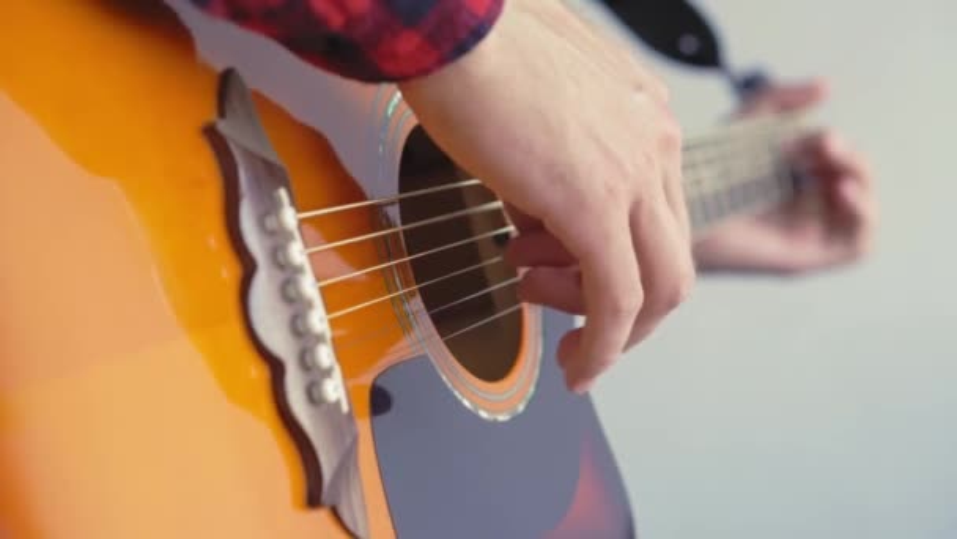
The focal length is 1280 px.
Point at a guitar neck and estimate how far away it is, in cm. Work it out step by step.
Pixel: (738, 170)
Edge pixels: (688, 208), (798, 126)
Apparent span = sqrt((798 - 688)**2 + (208 - 126)**2) = 137 px
Real span ~ 7.2 cm
Depth = focal length * real span / apparent span = 1280 * 7.2 / 137 = 67.3 cm
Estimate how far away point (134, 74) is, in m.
0.403
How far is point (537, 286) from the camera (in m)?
0.494
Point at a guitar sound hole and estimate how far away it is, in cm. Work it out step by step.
Pixel: (441, 263)
Edge pixels: (416, 128), (498, 377)
Apparent span = sqrt((498 - 416)**2 + (377 - 128)**2) = 262 px
Real span ~ 10.0 cm
Depth = focal length * real span / apparent span = 1280 * 10.0 / 262 = 48.9 cm
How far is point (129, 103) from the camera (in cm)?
40.1
